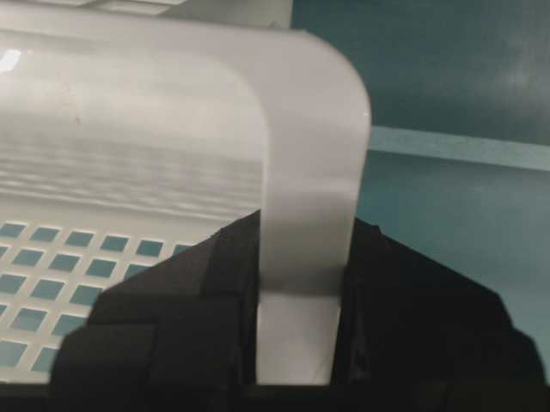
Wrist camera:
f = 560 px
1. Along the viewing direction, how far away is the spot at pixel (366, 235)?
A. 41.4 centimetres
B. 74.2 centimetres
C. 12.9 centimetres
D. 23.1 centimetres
C
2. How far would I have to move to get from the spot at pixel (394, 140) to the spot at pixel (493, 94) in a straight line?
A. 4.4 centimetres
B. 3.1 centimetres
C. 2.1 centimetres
A
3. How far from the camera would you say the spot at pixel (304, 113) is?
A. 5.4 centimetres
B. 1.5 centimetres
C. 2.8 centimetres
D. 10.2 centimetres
D
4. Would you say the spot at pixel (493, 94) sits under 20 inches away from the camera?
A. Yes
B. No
A
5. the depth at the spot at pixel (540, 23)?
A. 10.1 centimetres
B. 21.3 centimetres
B
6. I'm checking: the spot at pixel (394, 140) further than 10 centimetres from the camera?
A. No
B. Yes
B
